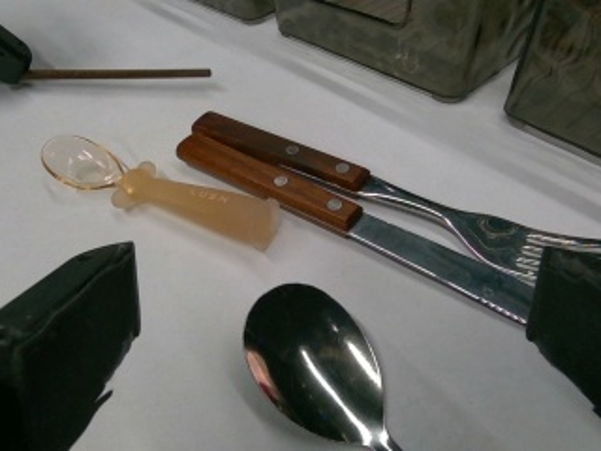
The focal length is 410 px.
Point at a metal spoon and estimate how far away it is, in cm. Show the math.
Position in the image: (316, 363)
Endpoints: (280, 409), (370, 344)
Size in the image = √((370 − 280)² + (409 − 344)²) = 111 px
Real size ≈ 3.3 cm
Distance = focal length × real size ÷ size in the image = 410 × 3.3 ÷ 111 = 12.2 cm
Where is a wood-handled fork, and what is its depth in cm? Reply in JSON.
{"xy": [496, 233], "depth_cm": 15.1}
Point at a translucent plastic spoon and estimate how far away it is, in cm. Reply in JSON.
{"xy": [196, 200], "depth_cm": 17.1}
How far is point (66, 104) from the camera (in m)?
0.263
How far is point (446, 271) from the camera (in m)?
0.144
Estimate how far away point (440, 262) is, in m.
0.147
